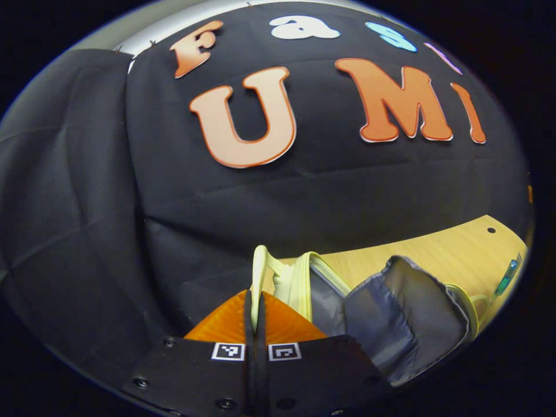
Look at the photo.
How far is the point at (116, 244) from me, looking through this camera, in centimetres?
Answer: 45.0
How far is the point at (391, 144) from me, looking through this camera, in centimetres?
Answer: 47.0
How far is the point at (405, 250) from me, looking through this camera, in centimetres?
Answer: 56.7
